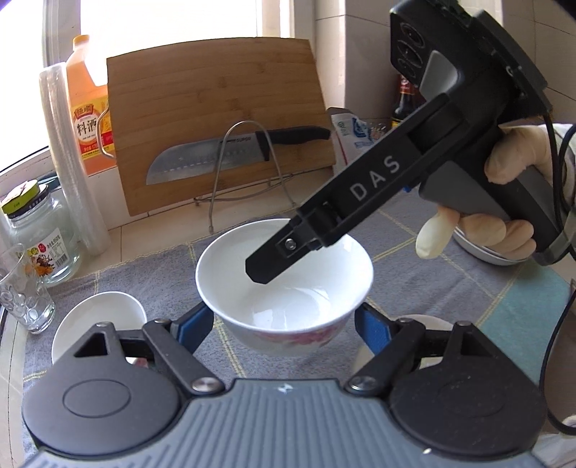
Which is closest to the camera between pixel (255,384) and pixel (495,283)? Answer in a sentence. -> Pixel (255,384) is nearer.
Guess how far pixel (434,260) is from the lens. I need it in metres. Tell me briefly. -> Roughly 0.326 m from the viewpoint.
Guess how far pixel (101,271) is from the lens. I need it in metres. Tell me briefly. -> 0.319 m from the camera.
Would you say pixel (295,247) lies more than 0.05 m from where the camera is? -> yep
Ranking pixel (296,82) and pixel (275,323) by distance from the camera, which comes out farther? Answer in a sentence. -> Pixel (296,82) lies farther out.
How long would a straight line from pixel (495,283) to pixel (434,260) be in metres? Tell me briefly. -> Approximately 0.101 m.
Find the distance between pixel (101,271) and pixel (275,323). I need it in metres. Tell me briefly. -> Around 0.308 m, point to point.
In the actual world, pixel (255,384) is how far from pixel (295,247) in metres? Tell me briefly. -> About 0.069 m apart.
